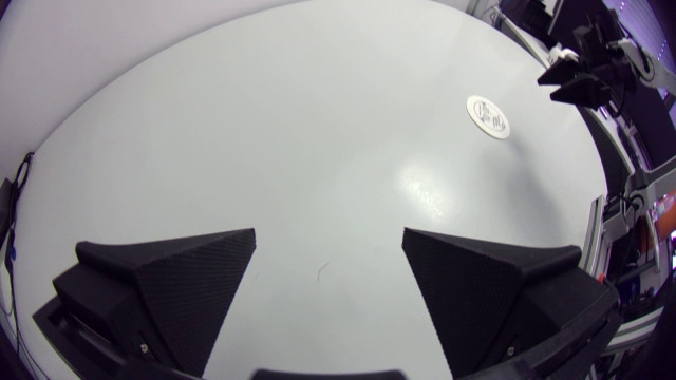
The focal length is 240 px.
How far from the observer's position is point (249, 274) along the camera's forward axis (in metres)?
0.211

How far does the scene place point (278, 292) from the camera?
0.671 feet

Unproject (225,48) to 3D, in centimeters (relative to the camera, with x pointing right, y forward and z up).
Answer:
(-20.0, 40.0, 24.4)

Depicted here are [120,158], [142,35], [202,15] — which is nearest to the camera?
[120,158]

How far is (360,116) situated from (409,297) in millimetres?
234

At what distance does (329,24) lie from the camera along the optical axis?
46.3cm

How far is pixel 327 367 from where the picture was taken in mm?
169

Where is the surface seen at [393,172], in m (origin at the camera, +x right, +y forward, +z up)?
(0.080, 0.280, -0.001)

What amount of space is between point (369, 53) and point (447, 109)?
17.8 centimetres

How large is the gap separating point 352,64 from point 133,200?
0.396 meters

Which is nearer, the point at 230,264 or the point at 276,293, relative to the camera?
the point at 230,264

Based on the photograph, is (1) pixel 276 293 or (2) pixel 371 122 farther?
(2) pixel 371 122

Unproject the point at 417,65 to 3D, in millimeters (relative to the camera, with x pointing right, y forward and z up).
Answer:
(174, 404, 202)

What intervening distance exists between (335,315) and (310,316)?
0.078 ft

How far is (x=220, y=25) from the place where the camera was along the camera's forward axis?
456mm

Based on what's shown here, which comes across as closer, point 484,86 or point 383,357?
point 383,357

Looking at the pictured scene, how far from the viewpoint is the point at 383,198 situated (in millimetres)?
262

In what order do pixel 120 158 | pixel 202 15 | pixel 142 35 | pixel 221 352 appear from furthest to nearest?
pixel 202 15, pixel 142 35, pixel 120 158, pixel 221 352

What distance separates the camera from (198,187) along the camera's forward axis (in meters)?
0.252

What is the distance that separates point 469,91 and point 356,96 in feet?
0.782

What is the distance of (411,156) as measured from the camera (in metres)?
0.294

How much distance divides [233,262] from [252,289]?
14.2 cm

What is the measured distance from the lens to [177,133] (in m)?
0.289
